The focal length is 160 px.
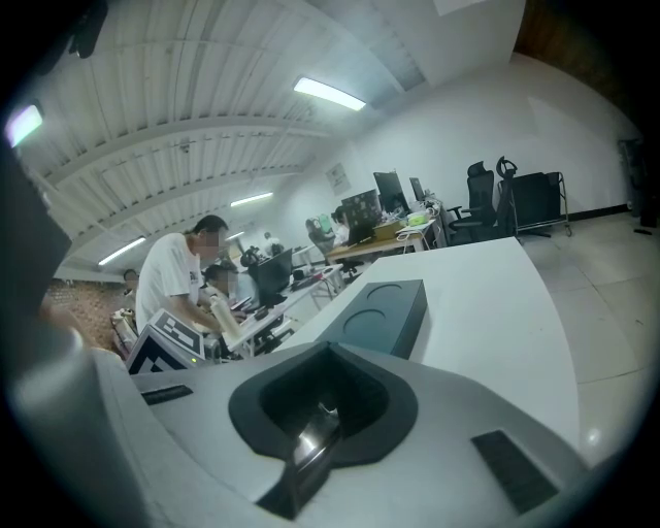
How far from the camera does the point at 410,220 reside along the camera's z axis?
1.179 metres

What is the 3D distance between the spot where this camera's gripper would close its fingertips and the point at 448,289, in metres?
0.417

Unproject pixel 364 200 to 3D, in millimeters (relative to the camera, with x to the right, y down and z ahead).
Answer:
(317, -591, 1298)

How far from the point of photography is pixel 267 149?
9.135ft

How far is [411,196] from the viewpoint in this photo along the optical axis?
2.663m

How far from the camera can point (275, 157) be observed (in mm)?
3250

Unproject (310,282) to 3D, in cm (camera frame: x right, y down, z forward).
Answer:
(-10.8, 8.9, 93.7)

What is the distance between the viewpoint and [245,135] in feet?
6.822

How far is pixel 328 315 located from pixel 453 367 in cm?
38.1

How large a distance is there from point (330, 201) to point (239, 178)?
7.678ft

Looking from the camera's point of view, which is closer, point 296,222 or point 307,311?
point 307,311

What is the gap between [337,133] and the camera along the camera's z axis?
2.922 meters

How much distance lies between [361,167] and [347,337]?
3.612 metres

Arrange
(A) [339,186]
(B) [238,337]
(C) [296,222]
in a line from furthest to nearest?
(C) [296,222], (A) [339,186], (B) [238,337]

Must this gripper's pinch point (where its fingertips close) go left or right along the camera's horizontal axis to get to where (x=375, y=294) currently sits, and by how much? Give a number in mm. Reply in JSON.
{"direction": "right", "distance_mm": 120}

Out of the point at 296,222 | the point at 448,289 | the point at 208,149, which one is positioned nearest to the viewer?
the point at 448,289

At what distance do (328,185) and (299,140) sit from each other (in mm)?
1264

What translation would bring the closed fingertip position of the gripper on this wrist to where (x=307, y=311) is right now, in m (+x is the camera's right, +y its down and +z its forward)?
(-0.300, 0.603, 2.128)

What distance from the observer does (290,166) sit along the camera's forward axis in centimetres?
404.9

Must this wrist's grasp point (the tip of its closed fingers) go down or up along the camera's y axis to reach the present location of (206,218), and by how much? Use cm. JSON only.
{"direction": "up", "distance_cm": 37.3}

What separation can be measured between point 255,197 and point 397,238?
14.703ft

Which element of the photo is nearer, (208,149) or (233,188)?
(208,149)

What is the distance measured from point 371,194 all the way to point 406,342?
1.348m

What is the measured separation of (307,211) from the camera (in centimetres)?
443.3

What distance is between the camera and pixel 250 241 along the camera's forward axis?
4843 millimetres

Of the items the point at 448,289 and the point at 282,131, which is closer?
the point at 448,289

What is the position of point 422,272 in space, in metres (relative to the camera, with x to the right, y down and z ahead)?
(0.331, 0.019, 0.504)
